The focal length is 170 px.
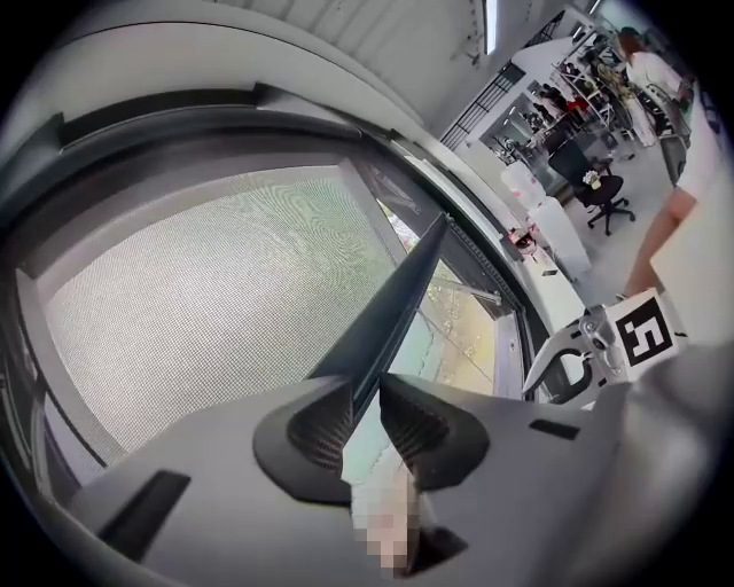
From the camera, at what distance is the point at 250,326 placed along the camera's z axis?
25.0cm

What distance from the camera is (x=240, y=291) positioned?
24.9 cm

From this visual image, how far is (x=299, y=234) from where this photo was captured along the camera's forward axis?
0.356 metres

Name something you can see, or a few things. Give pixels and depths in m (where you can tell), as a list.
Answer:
- bar (390, 308)
- glowing blind (207, 299): 0.209 m

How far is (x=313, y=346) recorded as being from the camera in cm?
32.0

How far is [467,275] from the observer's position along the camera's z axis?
0.531 meters

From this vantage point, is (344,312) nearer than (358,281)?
Yes

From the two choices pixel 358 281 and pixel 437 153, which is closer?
pixel 358 281

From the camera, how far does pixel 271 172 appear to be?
32.6cm

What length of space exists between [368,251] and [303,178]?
0.903 ft

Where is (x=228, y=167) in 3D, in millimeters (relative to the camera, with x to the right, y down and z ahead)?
(-253, -231, 231)

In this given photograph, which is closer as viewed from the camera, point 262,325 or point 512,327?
point 262,325

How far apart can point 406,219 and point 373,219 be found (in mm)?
111

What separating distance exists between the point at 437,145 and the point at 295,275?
3224 mm

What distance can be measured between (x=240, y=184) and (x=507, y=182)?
2.031m

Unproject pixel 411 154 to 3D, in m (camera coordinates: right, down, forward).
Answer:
(0.534, -1.592, 1.657)

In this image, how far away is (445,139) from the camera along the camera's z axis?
2.133 metres

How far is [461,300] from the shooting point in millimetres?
590
